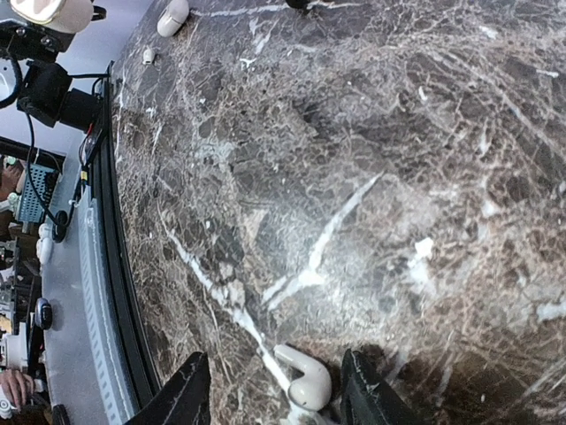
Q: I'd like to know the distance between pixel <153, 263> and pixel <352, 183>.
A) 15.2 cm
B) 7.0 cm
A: A
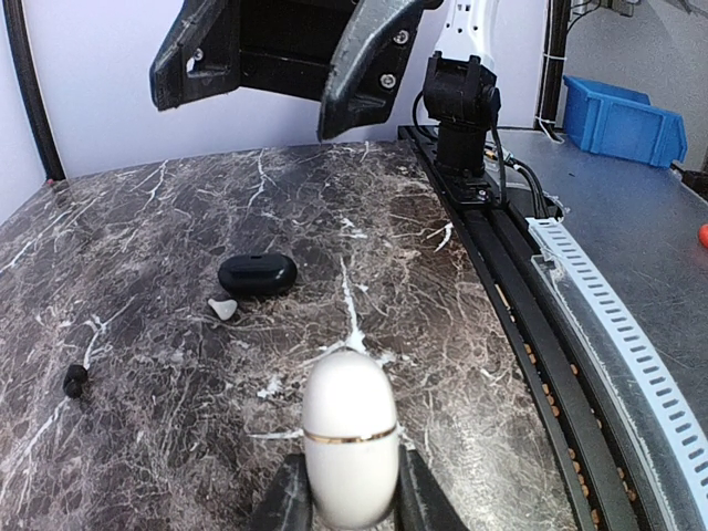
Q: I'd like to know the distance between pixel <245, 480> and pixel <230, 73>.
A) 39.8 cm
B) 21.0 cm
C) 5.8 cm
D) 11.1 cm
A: B
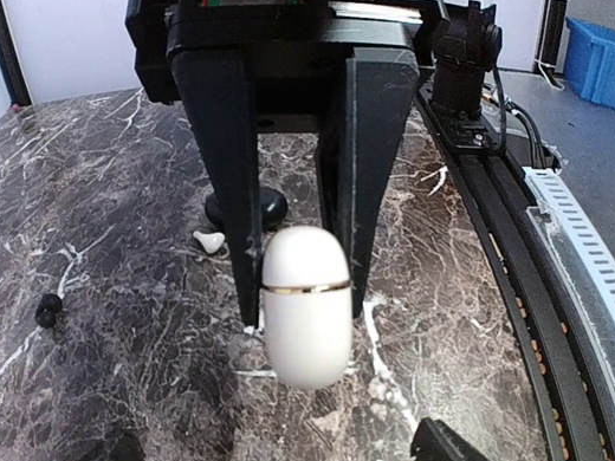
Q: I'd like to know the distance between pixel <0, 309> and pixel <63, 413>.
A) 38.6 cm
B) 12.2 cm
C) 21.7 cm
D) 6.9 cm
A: B
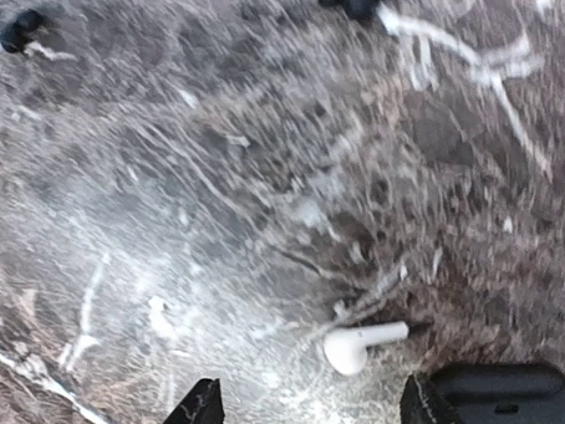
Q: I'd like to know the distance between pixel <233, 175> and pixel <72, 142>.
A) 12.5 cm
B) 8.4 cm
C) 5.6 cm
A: B
